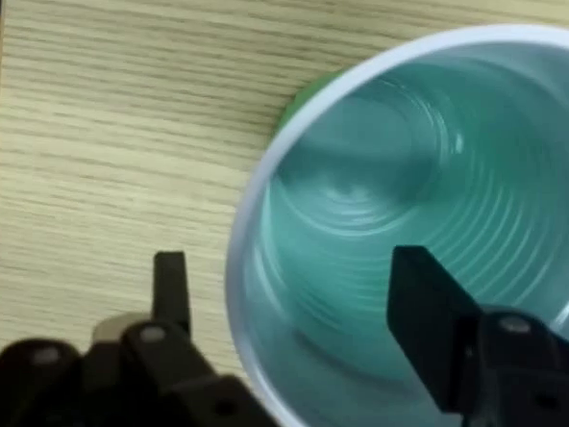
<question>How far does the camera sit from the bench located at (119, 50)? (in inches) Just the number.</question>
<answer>9.1</answer>
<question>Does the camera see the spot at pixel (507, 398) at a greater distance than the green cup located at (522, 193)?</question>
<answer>No</answer>
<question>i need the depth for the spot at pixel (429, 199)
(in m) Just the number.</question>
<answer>0.248</answer>
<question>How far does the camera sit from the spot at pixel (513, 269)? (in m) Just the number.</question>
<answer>0.196</answer>
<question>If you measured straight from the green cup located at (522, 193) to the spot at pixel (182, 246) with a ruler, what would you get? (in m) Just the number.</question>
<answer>0.115</answer>
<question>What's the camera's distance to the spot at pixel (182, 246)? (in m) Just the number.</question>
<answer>0.255</answer>
